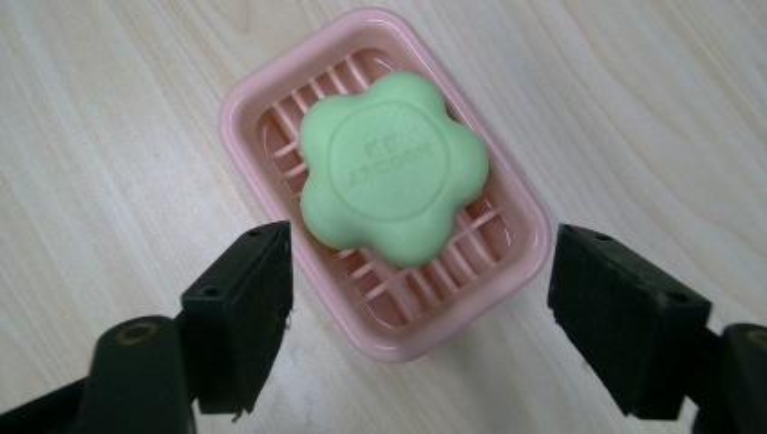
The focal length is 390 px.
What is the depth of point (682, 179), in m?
0.173
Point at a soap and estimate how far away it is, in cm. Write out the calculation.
Location: (389, 156)
Edge pixels: (393, 73), (393, 263)
Apparent span = 263 - 73 = 190 px
Actual span ≈ 6.2 cm
Distance = focal length · actual span / apparent span = 390 · 6.2 / 190 = 12.7 cm
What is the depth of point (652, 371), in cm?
6.6
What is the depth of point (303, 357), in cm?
17.1
